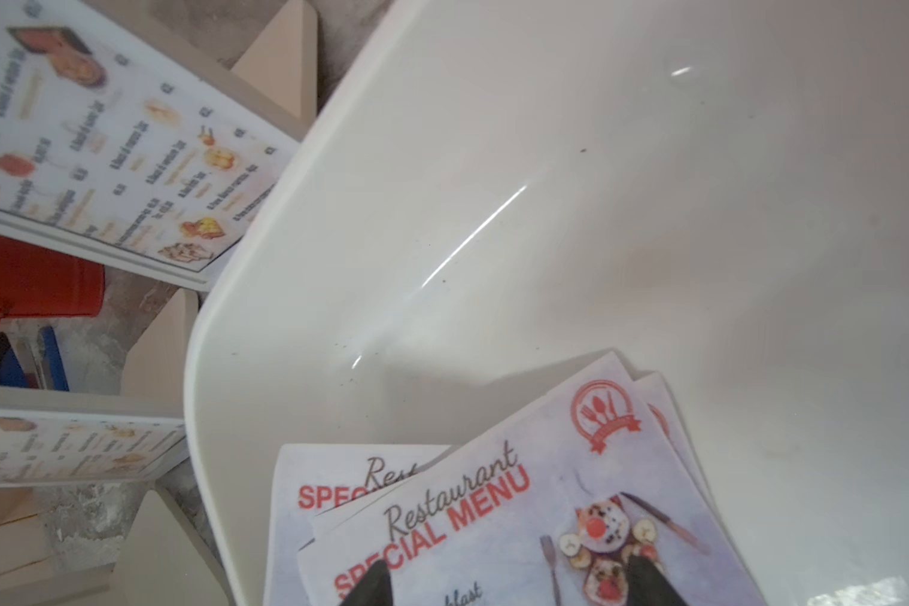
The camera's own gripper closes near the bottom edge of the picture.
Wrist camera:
| fingertip centering move for the white tray at (583, 186) | Right: 23 millimetres, up: 74 millimetres |
| fingertip-to-SPECIAL MENU sheets at (490, 509) lateral offset | Left: 10 millimetres |
